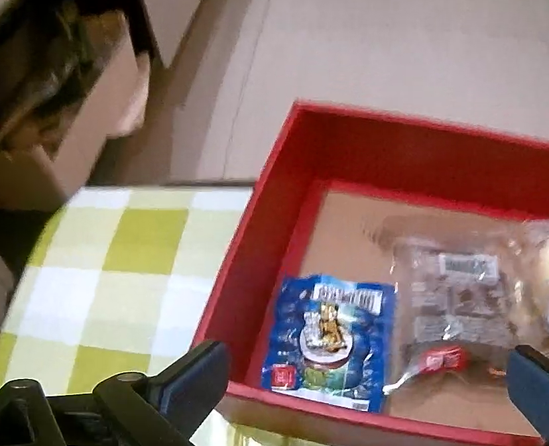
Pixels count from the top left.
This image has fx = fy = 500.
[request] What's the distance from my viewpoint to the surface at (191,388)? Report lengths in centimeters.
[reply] The camera is 12 cm from the surface at (191,388).
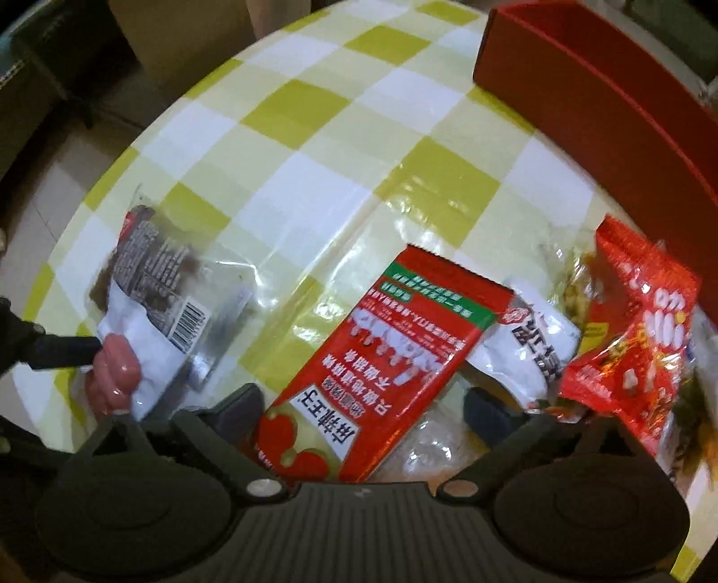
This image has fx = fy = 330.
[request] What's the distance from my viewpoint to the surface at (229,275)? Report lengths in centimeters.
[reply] The camera is 16 cm from the surface at (229,275).
